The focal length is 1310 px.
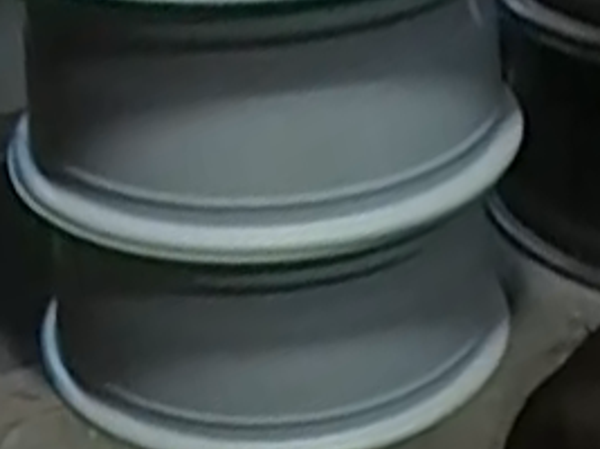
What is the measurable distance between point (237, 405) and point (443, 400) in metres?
0.185

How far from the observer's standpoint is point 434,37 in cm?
102.4

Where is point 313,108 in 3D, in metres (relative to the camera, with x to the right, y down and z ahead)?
(0.010, -0.088, 0.997)

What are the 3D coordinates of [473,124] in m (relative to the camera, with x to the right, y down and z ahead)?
(0.141, -0.081, 1.076)

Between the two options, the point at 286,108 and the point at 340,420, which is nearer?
the point at 286,108

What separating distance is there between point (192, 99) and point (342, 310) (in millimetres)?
244

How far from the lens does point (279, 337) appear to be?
1.124 metres

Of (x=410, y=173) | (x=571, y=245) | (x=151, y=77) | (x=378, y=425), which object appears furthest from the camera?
(x=571, y=245)

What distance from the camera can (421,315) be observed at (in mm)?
1129

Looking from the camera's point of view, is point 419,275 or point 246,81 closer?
point 246,81

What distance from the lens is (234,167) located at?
3.356ft

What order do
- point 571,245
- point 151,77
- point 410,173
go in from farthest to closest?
point 571,245 > point 410,173 > point 151,77

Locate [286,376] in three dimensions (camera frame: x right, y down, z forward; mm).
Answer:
(-12, 133, 1147)

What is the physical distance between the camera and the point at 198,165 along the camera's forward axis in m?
1.027

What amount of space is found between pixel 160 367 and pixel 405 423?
22.5 centimetres

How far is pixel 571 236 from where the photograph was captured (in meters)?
1.363

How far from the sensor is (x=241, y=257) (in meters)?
1.082

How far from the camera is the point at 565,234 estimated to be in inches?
53.52

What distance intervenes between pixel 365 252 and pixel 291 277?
2.56 inches

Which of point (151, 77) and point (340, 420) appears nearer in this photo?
point (151, 77)

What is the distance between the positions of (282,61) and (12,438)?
45.7 centimetres

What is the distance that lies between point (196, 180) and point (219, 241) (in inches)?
2.45

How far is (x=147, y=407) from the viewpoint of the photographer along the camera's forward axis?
119.4 centimetres
